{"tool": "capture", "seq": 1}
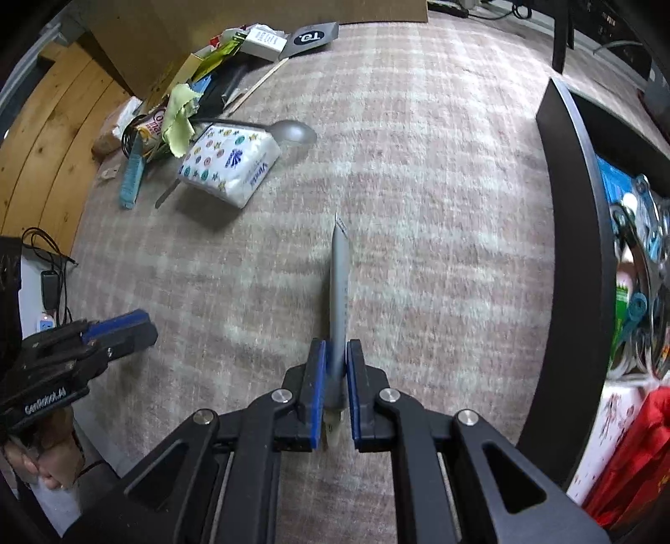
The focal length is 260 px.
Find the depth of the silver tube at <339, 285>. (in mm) 127
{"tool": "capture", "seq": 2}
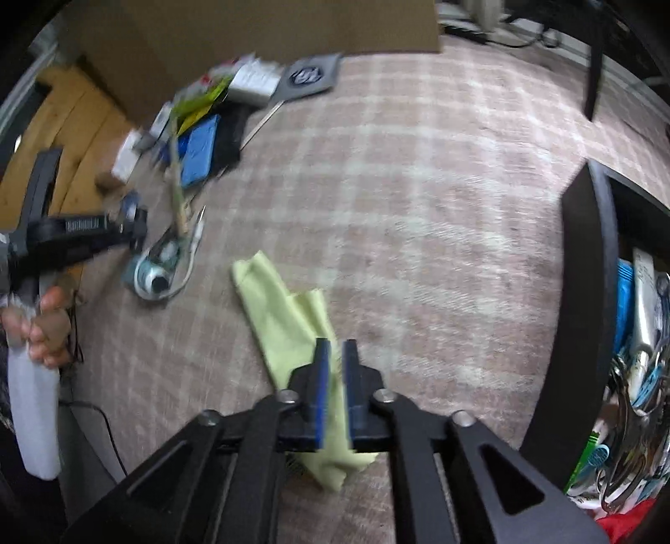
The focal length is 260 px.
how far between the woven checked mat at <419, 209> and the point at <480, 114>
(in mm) 114
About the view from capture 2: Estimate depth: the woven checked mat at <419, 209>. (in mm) 160
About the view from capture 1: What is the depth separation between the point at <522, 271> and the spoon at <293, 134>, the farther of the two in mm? 62
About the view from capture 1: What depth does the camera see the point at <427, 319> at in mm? 156
